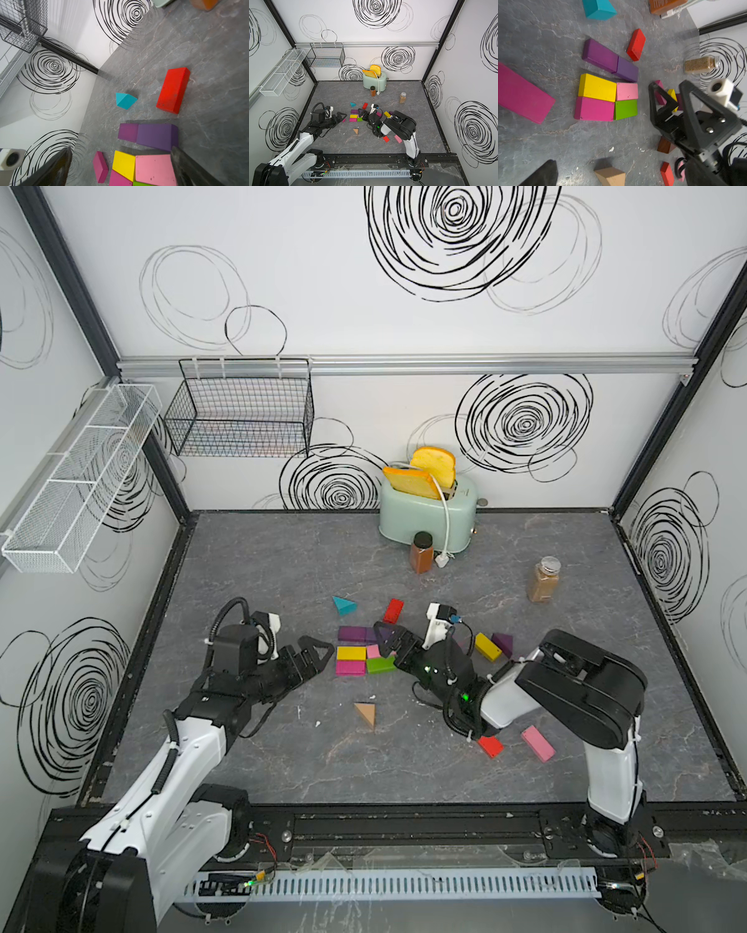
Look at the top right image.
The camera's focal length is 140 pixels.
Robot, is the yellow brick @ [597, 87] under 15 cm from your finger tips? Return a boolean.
True
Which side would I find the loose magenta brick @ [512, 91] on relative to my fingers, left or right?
Left.
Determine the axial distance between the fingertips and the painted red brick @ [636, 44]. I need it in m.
0.223 m.
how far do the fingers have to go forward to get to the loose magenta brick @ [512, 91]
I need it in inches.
1.9 in.
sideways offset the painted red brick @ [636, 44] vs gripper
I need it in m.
Right: 0.034 m.
